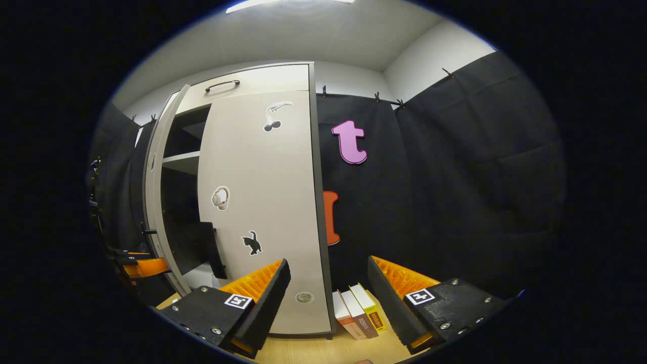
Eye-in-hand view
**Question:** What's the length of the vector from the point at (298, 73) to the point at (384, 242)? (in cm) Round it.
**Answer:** 92 centimetres or so.

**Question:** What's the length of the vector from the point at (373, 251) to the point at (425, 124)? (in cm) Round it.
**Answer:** 87 centimetres or so.

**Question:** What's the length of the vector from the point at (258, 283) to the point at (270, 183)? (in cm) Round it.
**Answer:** 22 centimetres or so.

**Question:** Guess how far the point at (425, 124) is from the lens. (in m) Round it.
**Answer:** Its depth is about 0.74 metres.

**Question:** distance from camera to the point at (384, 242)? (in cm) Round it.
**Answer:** It's 77 centimetres away.

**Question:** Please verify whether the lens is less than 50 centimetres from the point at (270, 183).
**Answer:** yes

